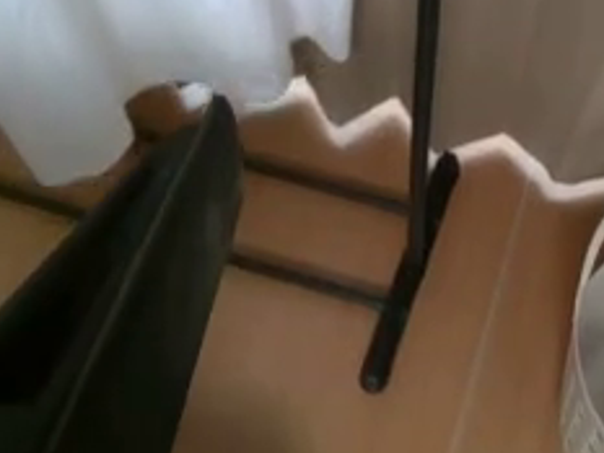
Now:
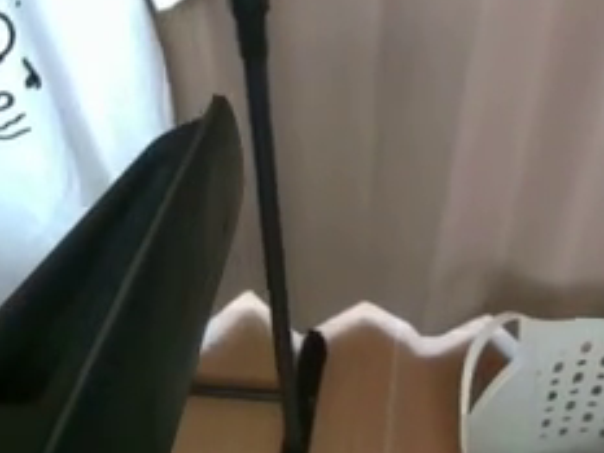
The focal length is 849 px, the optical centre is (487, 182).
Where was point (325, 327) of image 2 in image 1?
[461, 151]
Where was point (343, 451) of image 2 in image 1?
[459, 274]
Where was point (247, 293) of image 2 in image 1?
[393, 100]
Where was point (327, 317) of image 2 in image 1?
[465, 141]
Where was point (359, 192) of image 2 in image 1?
[522, 28]
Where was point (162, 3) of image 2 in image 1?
out of view
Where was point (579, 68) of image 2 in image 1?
out of view
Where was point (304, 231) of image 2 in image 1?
[460, 56]
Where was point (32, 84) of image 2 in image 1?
out of view
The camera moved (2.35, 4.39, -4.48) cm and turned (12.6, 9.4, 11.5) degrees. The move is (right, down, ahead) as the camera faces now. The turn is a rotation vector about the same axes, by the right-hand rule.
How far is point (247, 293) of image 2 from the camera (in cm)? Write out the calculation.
Same point in image 1: (393, 100)
Lens distortion: small
Without the rotation = (393, 100) rotated by (-12.6, -9.4, -11.5) degrees = (251, 323)
Disparity in y = 323 - 293 = 30 px
Pixels from centre = 323 - 182 = 141 px
Depth = (focal length · move down - pixels from centre · move ahead) / disparity = (849 · 4.39 - 141 · (-4.48)) / 30 = (3727.11 - (-631.68)) / 30 = 4358.79 / 30 = 145.3 cm
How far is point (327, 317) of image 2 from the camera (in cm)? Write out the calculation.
Same point in image 1: (465, 141)
Lens distortion: small
Without the rotation = (465, 141) rotated by (-12.6, -9.4, -11.5) degrees = (334, 349)
Disparity in y = 349 - 317 = 32 px
Pixels from centre = 349 - 182 = 167 px
Depth = (focal length · move down - pixels from centre · move ahead) / disparity = (849 · 4.39 - 167 · (-4.48)) / 32 = (3727.11 - (-748.16)) / 32 = 4475.27 / 32 = 139.9 cm
